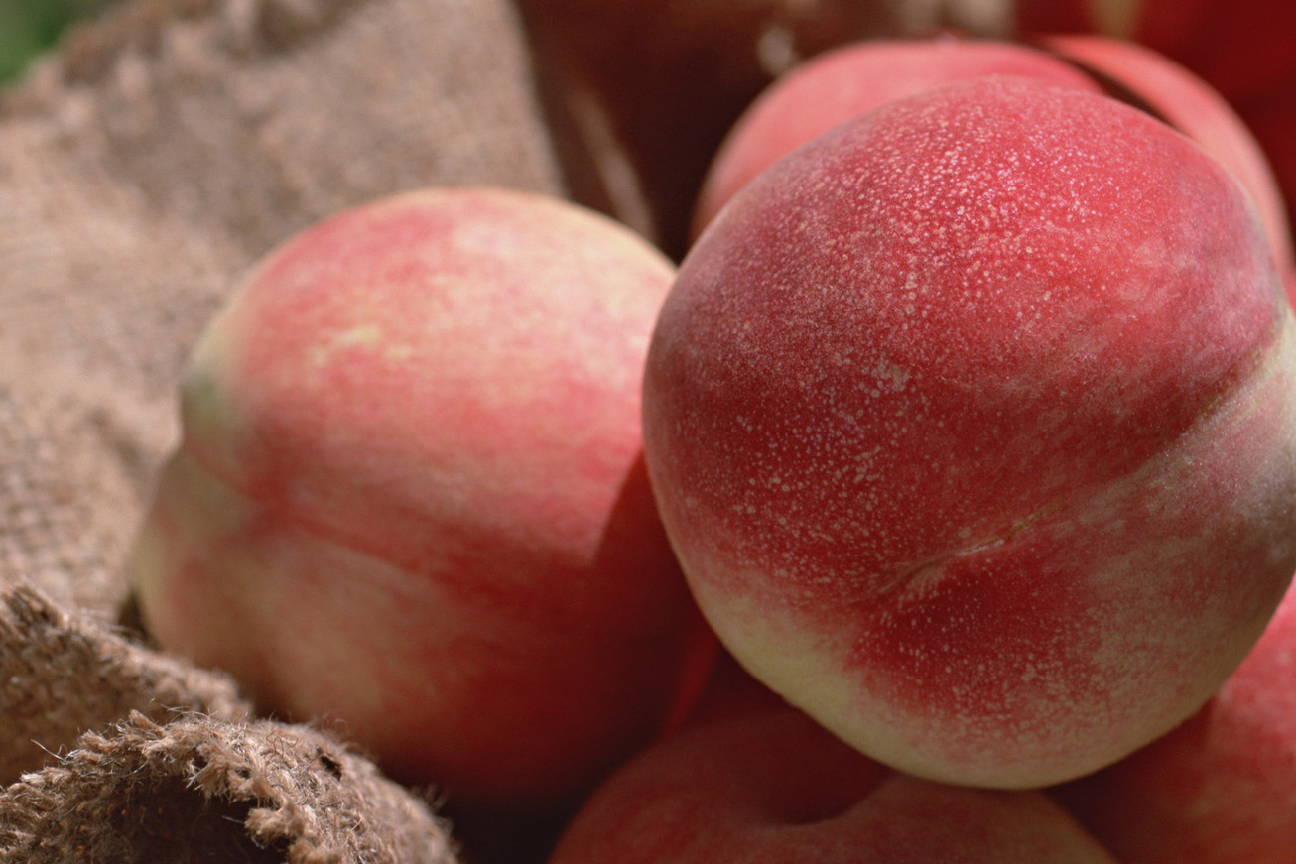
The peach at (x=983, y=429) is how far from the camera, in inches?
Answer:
Roughly 8.9 in
